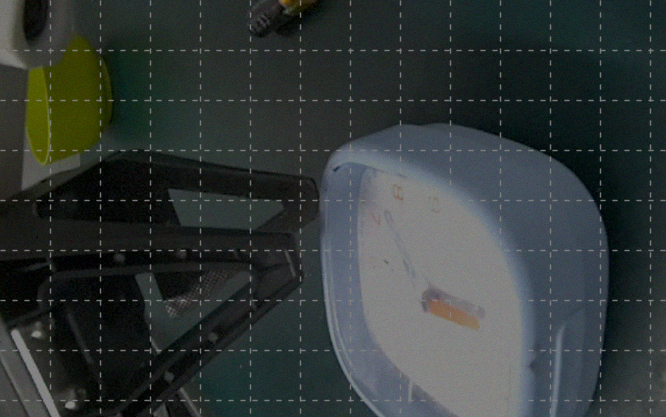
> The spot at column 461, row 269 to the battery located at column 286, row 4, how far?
Looks like 15.5 centimetres.
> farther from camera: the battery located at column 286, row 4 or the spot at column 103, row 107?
Looks like the spot at column 103, row 107.
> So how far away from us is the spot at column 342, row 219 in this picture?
About 18.5 centimetres from the camera.
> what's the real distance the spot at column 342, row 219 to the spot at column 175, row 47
Close to 26.7 centimetres.
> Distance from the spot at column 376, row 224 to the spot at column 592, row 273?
The distance is about 6.5 centimetres.
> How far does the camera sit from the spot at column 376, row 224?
18.0 centimetres or so.
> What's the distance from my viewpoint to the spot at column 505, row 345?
14.9 centimetres.
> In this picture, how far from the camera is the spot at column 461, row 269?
15.7 centimetres.
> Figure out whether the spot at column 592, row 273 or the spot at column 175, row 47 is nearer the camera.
It's the spot at column 592, row 273.
